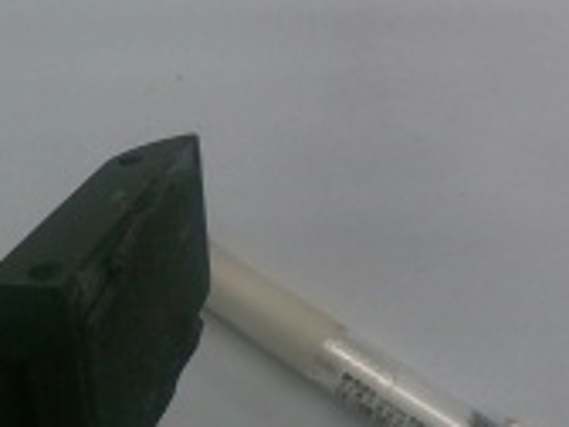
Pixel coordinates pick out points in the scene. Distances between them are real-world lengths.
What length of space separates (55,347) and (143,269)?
0.014 metres

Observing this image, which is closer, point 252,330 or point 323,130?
point 252,330

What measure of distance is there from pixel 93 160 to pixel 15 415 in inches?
4.18

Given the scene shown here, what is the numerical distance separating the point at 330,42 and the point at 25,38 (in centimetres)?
7.4

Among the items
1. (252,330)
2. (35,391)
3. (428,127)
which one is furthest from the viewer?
(428,127)

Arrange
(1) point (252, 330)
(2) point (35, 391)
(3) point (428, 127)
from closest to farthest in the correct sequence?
1. (2) point (35, 391)
2. (1) point (252, 330)
3. (3) point (428, 127)

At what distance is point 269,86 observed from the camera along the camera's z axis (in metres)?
0.180

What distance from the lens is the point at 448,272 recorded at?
0.156 metres

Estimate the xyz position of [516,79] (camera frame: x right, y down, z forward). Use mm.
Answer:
(59, -34, 178)

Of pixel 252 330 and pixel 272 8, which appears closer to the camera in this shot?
pixel 252 330

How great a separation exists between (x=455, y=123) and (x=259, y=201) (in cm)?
5.0

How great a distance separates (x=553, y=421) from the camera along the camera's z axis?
0.141 metres

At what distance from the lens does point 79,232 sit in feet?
0.253

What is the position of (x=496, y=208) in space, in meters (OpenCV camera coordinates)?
(0.048, -0.001, 0.162)

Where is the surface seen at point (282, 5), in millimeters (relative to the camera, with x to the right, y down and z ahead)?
(0, -54, 191)

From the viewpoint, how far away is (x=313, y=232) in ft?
0.530

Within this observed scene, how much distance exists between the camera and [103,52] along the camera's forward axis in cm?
18.6

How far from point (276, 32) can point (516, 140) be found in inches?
2.61

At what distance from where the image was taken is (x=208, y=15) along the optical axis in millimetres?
190

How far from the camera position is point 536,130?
17.1cm

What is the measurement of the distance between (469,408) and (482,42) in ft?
0.307

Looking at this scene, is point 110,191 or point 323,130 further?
point 323,130

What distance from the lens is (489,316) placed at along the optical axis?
0.495 ft
